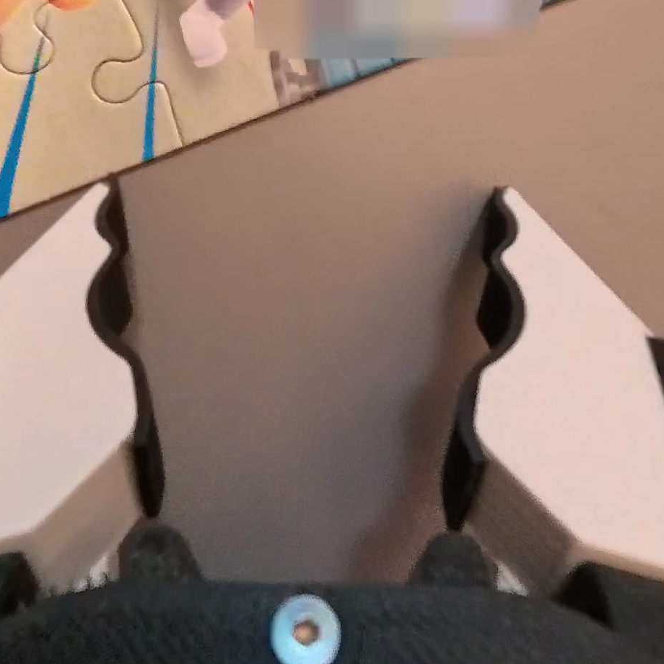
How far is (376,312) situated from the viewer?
0.514 feet

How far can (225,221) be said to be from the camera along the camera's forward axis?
14.9 cm

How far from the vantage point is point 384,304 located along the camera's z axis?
0.512ft

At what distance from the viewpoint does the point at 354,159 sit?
0.146 meters

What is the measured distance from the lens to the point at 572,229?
15.3 centimetres

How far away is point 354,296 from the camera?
0.155 m

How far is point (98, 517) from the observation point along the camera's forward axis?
0.071 m

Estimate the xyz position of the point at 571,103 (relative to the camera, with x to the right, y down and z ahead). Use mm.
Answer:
(62, -61, 145)

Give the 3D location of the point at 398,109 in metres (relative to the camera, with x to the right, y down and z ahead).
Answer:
(0.017, -0.059, 0.144)

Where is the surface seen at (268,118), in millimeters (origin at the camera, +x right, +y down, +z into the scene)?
(-16, -57, 143)

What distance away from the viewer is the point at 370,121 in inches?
5.67

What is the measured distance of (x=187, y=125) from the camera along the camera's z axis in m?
0.142
